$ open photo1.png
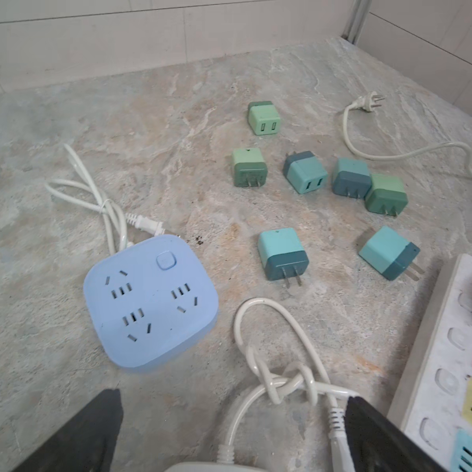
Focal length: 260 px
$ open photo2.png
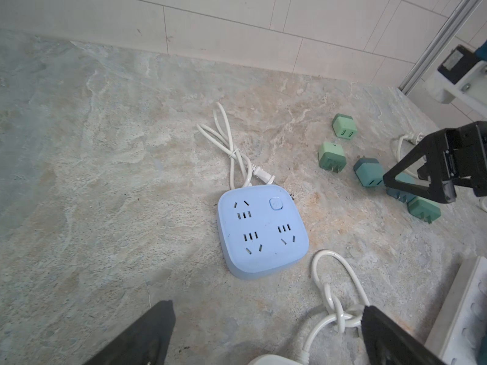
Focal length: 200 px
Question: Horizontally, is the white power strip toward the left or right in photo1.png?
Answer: right

